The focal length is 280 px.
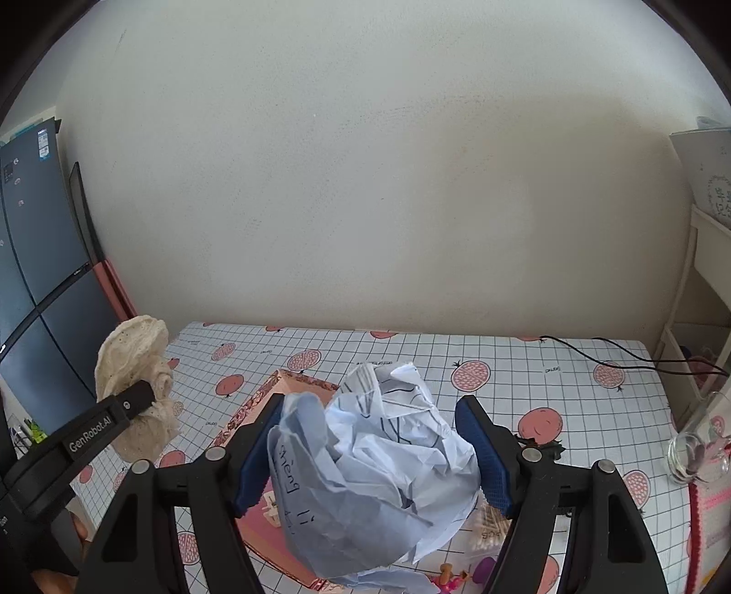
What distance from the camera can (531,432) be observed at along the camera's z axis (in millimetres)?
348

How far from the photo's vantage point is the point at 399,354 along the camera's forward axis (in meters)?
0.56

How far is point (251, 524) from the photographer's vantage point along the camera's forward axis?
0.905 feet

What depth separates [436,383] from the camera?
478 mm
